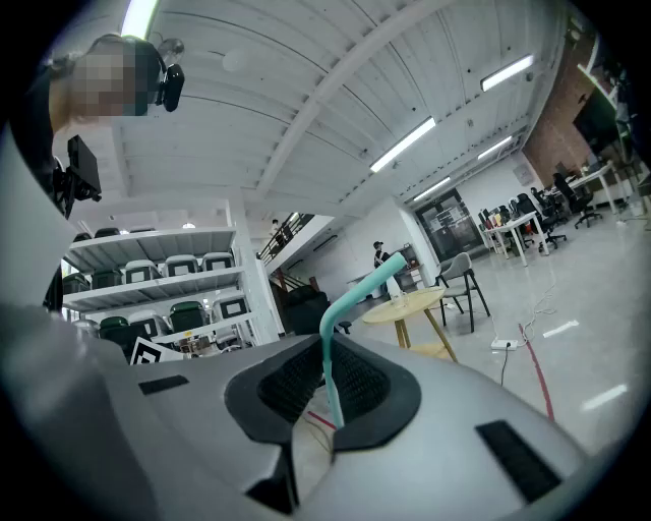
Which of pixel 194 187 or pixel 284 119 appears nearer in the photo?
pixel 284 119

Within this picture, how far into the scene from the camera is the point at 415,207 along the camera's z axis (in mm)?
5237

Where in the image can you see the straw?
(335, 310)

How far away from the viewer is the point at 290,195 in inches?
112.22

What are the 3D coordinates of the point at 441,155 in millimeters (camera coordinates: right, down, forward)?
(2909, -2647, 2930)

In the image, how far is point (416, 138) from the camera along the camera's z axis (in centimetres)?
174.8

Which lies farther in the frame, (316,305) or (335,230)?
(335,230)

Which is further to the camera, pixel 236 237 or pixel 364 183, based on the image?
pixel 364 183

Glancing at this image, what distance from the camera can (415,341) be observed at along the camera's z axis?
65.62 inches

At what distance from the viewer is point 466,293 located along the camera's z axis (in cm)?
127.2

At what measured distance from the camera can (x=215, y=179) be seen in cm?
181.8

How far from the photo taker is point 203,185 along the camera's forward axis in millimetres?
1780

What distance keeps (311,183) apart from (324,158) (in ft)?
2.04

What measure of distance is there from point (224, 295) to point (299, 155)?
2147 mm

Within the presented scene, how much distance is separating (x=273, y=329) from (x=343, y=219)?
3.81 metres

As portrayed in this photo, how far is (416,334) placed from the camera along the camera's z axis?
1.83m

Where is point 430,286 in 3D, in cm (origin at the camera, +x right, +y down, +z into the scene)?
(271.9, 72.1, 358.5)

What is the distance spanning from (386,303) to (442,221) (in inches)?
209.95
